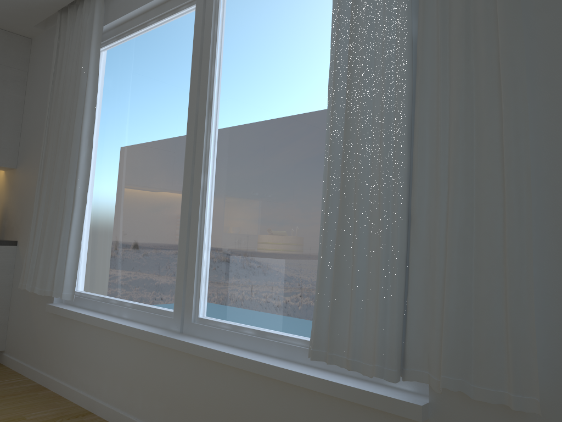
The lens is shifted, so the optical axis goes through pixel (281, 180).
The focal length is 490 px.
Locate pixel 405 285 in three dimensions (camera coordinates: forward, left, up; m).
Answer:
(1.56, -0.40, -0.34)

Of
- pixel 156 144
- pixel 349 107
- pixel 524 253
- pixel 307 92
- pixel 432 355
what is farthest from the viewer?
pixel 156 144

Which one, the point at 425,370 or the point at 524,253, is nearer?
the point at 524,253

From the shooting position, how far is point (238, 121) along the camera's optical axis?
2455mm

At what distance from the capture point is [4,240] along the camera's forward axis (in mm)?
3843

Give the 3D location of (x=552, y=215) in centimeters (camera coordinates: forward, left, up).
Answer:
(138, -77, -10)

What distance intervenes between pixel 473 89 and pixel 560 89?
0.23 metres

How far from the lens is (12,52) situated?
4.14m

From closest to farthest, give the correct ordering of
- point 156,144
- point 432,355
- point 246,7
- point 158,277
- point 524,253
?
point 524,253
point 432,355
point 246,7
point 158,277
point 156,144

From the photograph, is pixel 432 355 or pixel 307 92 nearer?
pixel 432 355

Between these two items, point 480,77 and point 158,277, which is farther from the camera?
point 158,277

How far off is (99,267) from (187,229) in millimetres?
976

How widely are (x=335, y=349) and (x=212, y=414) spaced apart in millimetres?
863

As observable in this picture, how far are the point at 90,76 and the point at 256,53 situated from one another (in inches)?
56.9

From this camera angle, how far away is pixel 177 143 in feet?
9.12

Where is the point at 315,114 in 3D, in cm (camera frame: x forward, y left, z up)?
(212, -15, 29)

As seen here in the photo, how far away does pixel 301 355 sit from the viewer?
6.46 ft

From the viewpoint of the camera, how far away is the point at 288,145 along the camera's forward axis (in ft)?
7.24

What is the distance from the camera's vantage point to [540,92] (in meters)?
1.44

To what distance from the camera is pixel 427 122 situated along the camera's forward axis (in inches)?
62.5

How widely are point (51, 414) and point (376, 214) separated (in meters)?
2.34

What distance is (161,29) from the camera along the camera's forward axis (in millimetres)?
3051

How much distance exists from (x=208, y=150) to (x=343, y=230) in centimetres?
109
